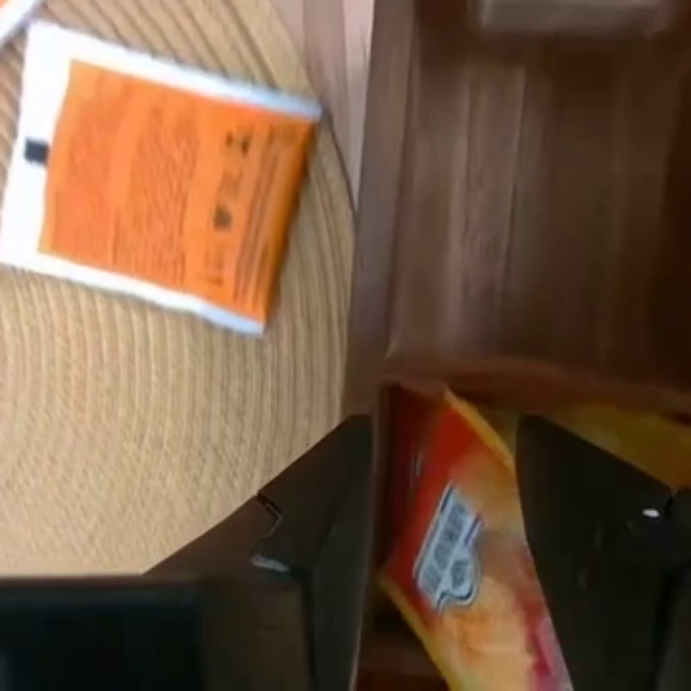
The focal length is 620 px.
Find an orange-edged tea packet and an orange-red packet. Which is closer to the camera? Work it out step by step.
Orange-edged tea packet: at (160, 150), depth ≈ 16.9 cm
Orange-red packet: at (428, 582), depth ≈ 12.7 cm
Compare the depths: 12.7 < 16.9
Closer: orange-red packet
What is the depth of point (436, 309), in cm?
16.8
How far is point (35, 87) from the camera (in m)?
0.171
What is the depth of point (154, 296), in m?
0.177
